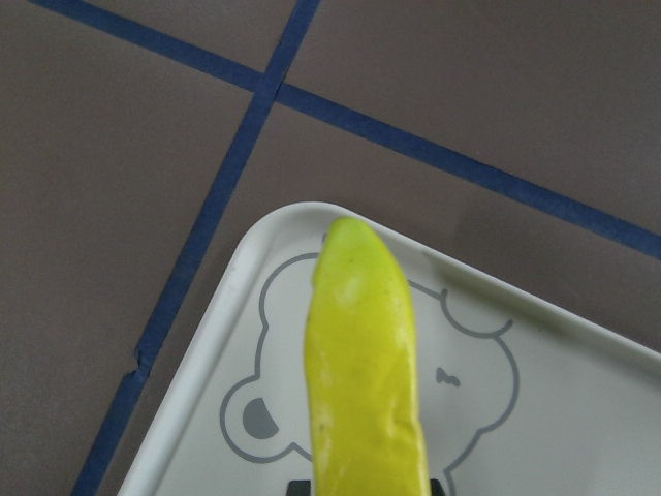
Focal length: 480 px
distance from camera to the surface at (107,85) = 22 cm.
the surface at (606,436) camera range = 19 cm.
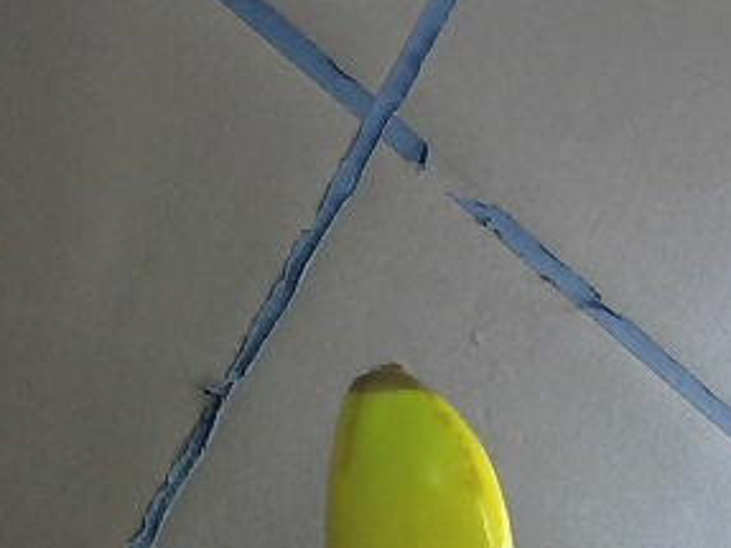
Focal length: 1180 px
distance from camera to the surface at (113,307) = 37 cm.
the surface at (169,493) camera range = 38 cm.
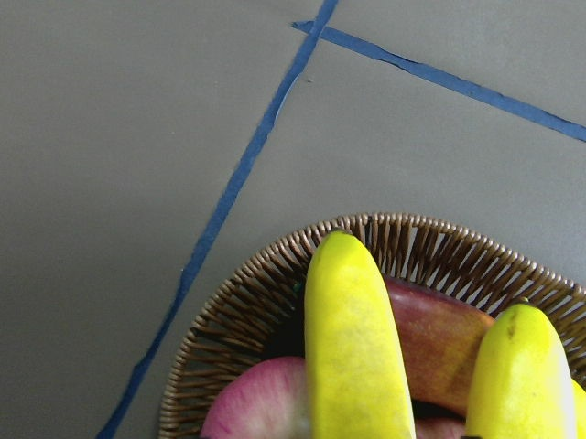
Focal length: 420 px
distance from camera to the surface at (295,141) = 29 cm.
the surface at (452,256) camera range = 23 cm.
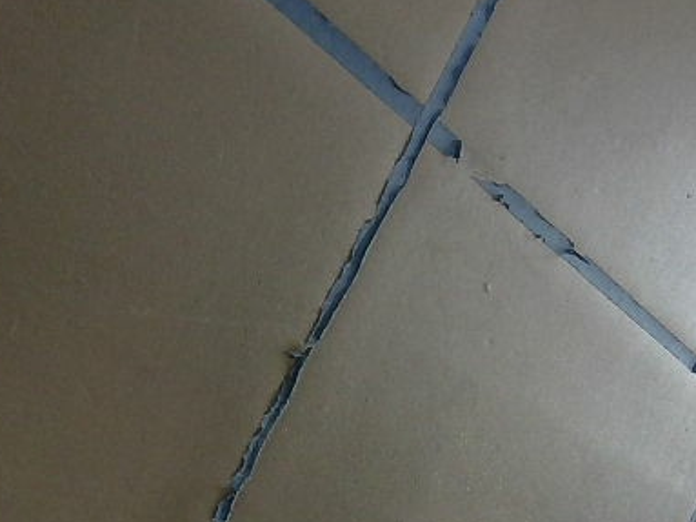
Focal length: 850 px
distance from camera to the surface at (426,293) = 38 cm.
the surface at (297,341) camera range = 34 cm.
